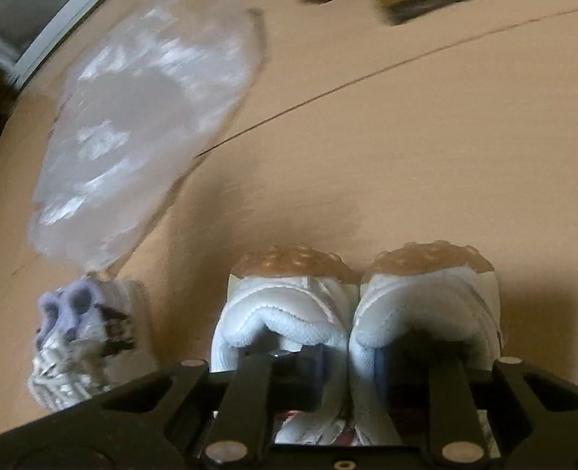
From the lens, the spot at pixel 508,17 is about 28 centimeters away.
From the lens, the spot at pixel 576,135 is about 22 centimeters away.
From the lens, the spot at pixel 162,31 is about 39 centimeters away.
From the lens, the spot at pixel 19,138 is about 103 centimeters away.
